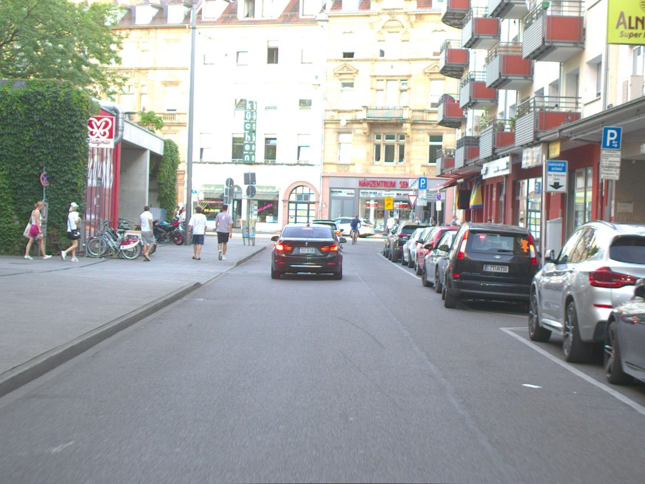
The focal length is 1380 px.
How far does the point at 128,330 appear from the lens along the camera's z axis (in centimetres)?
1844

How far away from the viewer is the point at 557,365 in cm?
1578

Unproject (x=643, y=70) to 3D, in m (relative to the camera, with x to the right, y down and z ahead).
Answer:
(8.35, -4.43, 35.81)

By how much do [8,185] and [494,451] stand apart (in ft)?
118

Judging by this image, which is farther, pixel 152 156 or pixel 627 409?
pixel 152 156

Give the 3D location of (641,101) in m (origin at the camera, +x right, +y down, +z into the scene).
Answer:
(7.49, -3.28, 32.30)

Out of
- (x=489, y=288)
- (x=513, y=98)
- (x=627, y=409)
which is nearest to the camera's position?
(x=627, y=409)

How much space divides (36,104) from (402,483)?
37.0 metres

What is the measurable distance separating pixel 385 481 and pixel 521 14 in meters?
46.3

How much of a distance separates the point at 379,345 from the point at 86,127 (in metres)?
28.1

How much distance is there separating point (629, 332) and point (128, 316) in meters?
8.63

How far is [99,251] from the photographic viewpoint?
44744 mm

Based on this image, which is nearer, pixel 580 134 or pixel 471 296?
pixel 471 296

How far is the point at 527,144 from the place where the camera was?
44302mm

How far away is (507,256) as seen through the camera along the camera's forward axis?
24.6 meters

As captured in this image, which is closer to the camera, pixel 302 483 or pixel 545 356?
pixel 302 483

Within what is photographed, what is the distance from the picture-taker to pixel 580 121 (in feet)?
121

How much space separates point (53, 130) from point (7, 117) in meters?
1.51

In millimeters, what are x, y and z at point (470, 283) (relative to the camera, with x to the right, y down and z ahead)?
(2637, 742, 24582)

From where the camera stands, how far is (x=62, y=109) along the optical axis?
142 feet

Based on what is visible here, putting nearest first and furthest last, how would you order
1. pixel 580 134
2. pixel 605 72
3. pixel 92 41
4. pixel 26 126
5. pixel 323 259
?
pixel 323 259 < pixel 580 134 < pixel 605 72 < pixel 26 126 < pixel 92 41

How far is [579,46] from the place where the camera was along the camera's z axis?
134 feet

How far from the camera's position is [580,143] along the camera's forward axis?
4025cm
